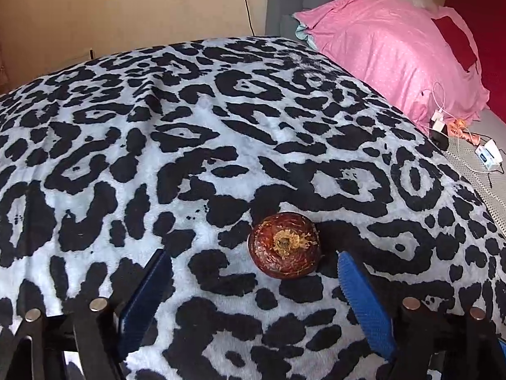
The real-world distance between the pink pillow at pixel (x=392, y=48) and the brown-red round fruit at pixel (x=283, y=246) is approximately 111 centimetres.
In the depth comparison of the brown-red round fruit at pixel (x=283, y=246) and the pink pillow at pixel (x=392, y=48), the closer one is the brown-red round fruit.
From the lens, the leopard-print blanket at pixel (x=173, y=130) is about 21 centimetres away.
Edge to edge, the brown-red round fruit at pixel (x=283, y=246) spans 4 centimetres.
